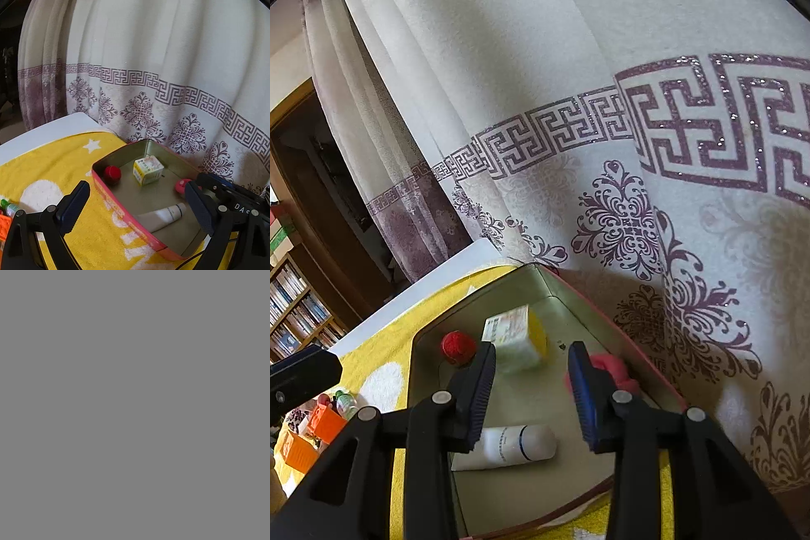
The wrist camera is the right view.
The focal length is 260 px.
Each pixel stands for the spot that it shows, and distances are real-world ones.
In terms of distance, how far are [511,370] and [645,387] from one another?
0.437 feet

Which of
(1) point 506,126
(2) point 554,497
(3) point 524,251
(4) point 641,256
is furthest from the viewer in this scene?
(3) point 524,251

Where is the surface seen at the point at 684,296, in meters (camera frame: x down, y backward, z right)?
(0.014, -0.130, 0.084)

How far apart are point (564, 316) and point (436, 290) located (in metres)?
0.344

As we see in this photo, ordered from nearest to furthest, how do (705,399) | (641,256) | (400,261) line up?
(705,399), (641,256), (400,261)

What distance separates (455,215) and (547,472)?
0.765m

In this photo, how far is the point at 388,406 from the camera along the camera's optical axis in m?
0.266

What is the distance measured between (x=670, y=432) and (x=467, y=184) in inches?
16.44

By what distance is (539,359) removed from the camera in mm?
228

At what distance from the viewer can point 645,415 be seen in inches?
2.68

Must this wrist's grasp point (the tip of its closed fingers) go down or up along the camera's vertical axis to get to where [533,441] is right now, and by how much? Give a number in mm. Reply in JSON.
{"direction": "down", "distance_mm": 71}

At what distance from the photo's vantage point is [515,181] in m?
0.222

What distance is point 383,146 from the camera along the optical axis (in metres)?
0.584

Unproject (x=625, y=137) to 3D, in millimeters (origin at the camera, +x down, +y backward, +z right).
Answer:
(-114, -189, 73)

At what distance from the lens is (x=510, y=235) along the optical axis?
427mm

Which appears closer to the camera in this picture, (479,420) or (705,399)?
(479,420)

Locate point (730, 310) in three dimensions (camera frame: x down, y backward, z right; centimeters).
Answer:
(1.9, -10.1, 9.7)

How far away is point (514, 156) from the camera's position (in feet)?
0.685

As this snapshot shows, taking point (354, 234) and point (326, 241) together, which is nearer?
point (326, 241)

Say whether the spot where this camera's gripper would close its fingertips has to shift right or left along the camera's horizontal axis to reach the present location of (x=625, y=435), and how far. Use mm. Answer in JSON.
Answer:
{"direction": "right", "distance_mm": 29}

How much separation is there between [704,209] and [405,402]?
1.169 ft

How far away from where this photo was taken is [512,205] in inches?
9.68

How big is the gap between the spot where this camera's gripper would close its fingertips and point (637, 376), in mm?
90

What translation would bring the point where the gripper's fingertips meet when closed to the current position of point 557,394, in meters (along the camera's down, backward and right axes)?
(0.063, -0.075, 0.019)

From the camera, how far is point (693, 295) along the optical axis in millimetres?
121

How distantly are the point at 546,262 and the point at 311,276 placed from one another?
5.511ft

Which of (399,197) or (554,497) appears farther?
(399,197)
